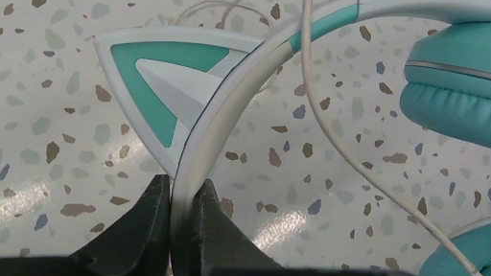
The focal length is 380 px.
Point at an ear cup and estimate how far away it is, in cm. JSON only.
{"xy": [453, 96], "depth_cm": 11.9}
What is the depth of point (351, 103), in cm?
42.6
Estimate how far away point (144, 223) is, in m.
0.091
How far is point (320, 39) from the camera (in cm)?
43.6
